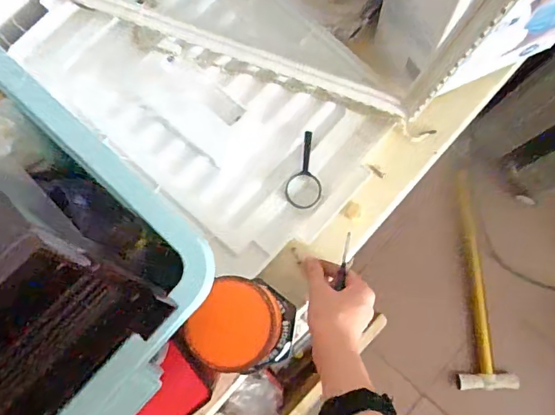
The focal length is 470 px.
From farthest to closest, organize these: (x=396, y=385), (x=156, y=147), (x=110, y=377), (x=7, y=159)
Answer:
(x=396, y=385), (x=156, y=147), (x=7, y=159), (x=110, y=377)

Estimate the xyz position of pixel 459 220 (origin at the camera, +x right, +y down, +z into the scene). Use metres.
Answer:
(0.467, 0.032, 1.216)

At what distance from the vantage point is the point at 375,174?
1.865ft

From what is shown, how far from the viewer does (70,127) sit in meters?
0.364

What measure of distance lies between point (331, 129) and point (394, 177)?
0.099 m

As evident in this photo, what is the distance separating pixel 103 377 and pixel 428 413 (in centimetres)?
97.1

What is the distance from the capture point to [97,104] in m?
0.556

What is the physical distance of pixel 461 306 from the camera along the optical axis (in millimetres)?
1178

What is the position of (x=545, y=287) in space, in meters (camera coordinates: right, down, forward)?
(0.708, 0.212, 1.248)

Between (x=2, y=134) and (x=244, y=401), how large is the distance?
2.335ft

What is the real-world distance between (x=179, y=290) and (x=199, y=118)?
0.284 m

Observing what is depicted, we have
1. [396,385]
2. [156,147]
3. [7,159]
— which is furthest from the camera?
[396,385]

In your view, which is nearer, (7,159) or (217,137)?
(7,159)

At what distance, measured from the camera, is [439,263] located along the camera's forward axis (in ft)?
4.045

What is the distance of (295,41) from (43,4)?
12.20 inches

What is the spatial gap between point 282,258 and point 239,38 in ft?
0.911

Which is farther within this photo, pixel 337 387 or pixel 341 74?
pixel 341 74

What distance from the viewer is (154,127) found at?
1.839 feet

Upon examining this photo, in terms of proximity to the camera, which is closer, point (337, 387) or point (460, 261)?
point (337, 387)

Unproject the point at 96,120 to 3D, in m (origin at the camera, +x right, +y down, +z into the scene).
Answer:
(-0.211, -0.102, 0.552)

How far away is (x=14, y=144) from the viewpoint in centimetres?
41.0

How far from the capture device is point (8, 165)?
39.1 centimetres

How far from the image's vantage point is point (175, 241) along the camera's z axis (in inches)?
13.59
